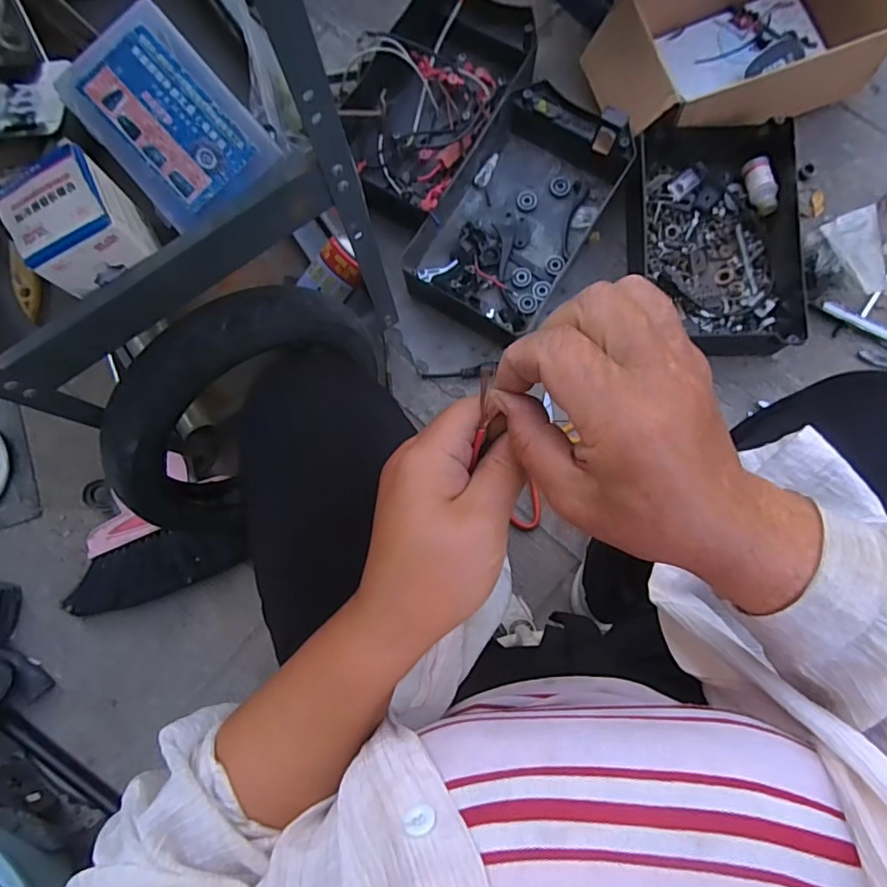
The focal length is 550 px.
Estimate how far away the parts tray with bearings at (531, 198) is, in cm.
83.6
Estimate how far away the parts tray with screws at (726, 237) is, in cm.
81.0
